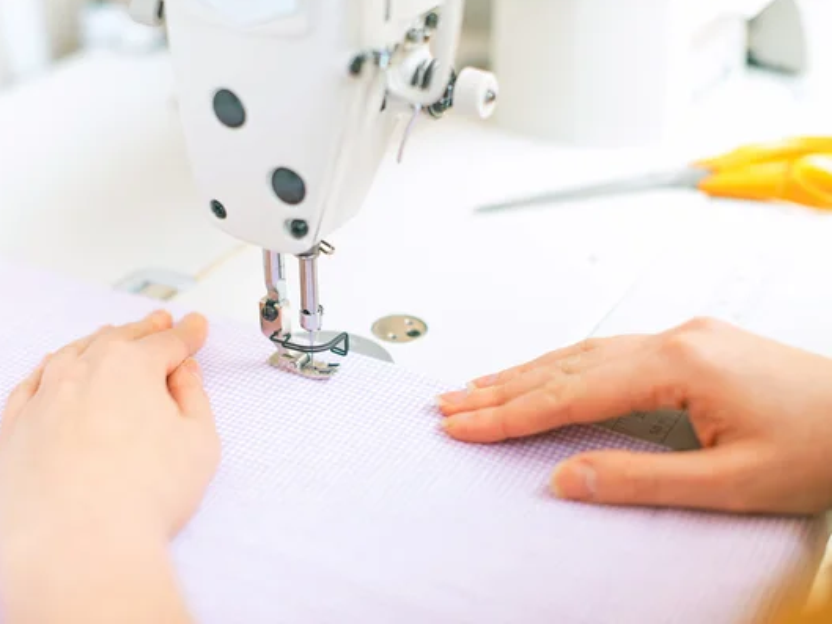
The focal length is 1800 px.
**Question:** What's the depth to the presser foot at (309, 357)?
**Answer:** Roughly 65.4 cm.

